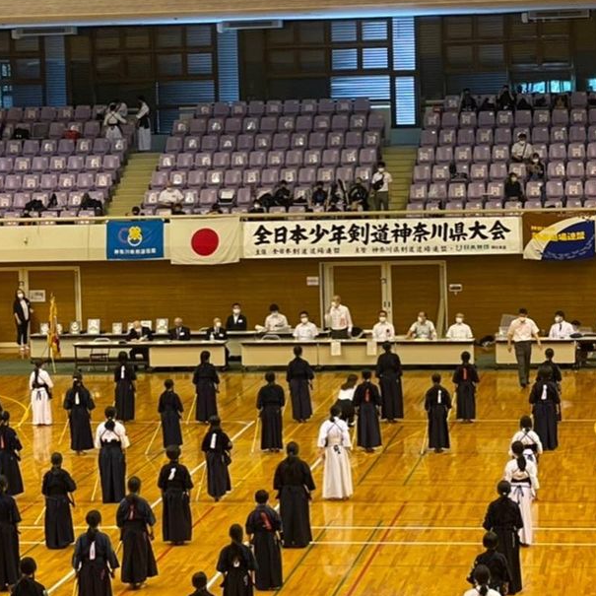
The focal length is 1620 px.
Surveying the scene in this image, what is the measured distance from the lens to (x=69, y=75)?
45.5 m

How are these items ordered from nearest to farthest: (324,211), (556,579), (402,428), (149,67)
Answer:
(556,579) < (402,428) < (324,211) < (149,67)

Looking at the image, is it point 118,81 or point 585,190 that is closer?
point 585,190

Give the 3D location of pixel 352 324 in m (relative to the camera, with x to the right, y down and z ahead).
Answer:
(1.18, 0.58, 35.32)

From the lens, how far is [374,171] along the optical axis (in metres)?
38.8

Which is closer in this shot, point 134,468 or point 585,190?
point 134,468

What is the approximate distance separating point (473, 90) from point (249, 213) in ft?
31.6

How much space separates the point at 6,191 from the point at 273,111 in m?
7.21

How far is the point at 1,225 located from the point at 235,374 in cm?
737

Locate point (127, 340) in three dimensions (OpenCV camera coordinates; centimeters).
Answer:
(-363, 90, 3464)

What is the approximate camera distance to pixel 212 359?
1334 inches

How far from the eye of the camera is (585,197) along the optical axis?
36310mm

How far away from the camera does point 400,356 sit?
3291 cm

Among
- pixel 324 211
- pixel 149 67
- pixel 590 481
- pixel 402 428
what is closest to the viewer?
pixel 590 481

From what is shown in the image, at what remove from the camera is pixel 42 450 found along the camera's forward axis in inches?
1024

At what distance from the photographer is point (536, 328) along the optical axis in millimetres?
32922

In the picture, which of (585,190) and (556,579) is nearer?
(556,579)

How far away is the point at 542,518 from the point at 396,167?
815 inches

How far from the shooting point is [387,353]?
27646 millimetres

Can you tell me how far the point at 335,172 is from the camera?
127 ft

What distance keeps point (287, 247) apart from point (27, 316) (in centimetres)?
627

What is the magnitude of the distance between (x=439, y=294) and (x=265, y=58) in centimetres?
1089

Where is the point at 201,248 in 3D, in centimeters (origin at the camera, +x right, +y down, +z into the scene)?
(-217, -111, 3639)
